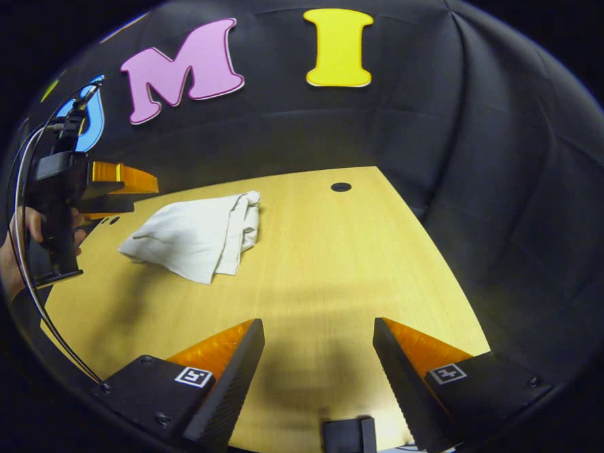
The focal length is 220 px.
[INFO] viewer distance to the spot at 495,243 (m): 0.439
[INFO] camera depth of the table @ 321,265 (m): 0.349
